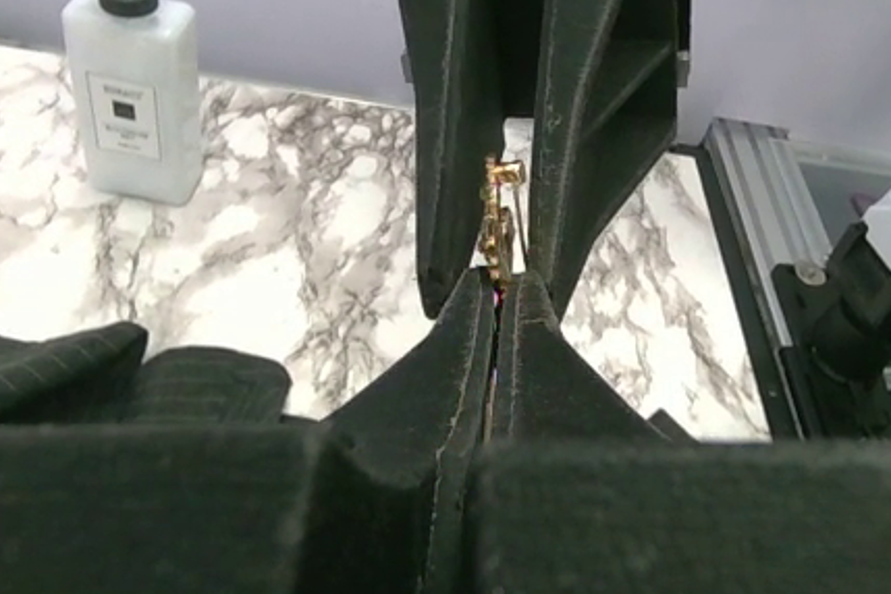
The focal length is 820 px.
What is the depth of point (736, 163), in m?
0.86
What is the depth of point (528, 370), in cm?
9.6
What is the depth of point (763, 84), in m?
0.87
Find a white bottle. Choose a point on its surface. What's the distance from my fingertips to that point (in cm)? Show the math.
Where the fingertips would meet: pixel (506, 287), depth: about 14.9 cm
White bottle: pixel (131, 40), depth: about 52.8 cm
Forward = object depth - fingertip depth = 52.8 - 14.9 = 37.9 cm
Right of the fingertips: about -26.1 cm
Down from the fingertips: about -11.3 cm
Distance = sqrt(forward^2 + right^2 + down^2) = sqrt(37.9^2 + (-26.1)^2 + (-11.3)^2) = 47.4 cm
